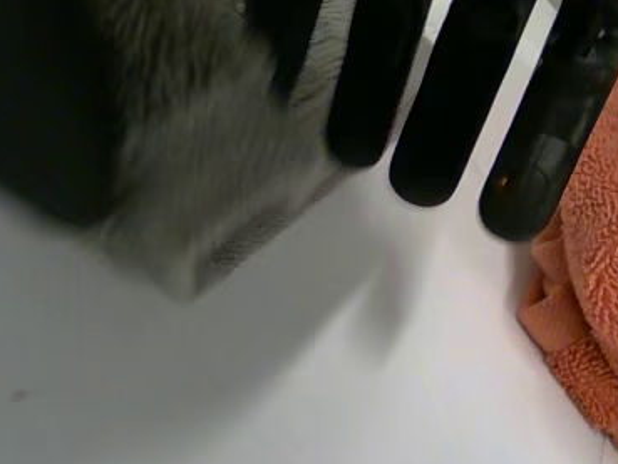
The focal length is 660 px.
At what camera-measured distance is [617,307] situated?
0.578 ft

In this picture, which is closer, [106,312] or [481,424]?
[106,312]

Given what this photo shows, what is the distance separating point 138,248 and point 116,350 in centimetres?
2.2

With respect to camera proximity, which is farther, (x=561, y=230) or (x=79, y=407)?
(x=561, y=230)

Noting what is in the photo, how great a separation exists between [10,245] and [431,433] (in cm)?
10.5

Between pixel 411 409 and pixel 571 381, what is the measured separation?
0.239ft

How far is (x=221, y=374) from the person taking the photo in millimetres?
131

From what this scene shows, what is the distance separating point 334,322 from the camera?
0.159 metres

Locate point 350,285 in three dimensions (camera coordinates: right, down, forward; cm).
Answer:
(1.1, 1.4, 17.0)

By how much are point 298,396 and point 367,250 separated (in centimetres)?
5.5

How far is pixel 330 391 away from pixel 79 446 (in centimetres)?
5.8

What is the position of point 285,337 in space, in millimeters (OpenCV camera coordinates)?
(-5, 23, 147)

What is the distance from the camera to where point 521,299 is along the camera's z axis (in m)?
0.224

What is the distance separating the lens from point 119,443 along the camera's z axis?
111 millimetres

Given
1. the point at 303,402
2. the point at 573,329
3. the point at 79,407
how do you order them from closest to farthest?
the point at 79,407 < the point at 303,402 < the point at 573,329

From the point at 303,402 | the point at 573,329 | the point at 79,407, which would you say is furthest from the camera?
the point at 573,329

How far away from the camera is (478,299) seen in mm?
208

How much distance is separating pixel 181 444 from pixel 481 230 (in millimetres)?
148

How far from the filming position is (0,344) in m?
0.106

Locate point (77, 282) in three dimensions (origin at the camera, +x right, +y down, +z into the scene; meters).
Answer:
(-0.042, 0.009, 0.120)

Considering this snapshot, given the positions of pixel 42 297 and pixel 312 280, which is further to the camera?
pixel 312 280

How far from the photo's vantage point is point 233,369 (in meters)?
0.133

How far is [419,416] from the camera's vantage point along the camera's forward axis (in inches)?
6.36
